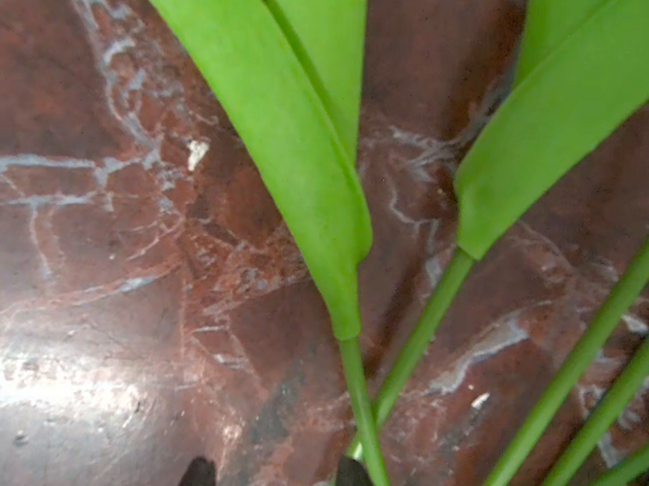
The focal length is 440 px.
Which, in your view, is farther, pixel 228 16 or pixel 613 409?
pixel 613 409

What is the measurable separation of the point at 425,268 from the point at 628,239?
56 mm

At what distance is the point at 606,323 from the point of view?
125 mm

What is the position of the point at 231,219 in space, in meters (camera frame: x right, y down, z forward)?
(-0.023, -0.005, 0.104)

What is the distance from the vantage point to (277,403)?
0.400ft

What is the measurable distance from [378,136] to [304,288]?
4.0 cm

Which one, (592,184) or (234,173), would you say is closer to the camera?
(234,173)

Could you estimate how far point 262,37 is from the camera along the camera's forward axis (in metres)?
0.080

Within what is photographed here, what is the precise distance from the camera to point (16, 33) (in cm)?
8.3

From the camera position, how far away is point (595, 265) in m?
0.130

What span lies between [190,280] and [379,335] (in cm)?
5.2

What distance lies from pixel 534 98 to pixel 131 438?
0.404ft

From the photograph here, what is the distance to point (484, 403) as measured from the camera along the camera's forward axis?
0.447 feet

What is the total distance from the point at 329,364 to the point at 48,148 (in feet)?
0.280

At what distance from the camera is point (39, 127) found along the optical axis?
89 millimetres

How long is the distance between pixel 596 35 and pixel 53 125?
11.1cm

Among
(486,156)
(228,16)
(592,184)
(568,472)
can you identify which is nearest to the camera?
(228,16)

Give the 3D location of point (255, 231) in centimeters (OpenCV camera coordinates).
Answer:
(-1.8, -0.3, 10.7)

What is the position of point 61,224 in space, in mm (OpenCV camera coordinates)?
(-61, -4, 96)

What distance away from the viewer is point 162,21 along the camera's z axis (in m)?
0.089

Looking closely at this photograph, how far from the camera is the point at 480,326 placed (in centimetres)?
12.8

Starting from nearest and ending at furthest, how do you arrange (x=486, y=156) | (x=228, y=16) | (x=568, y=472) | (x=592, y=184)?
(x=228, y=16), (x=486, y=156), (x=592, y=184), (x=568, y=472)

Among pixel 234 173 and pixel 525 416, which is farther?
pixel 525 416
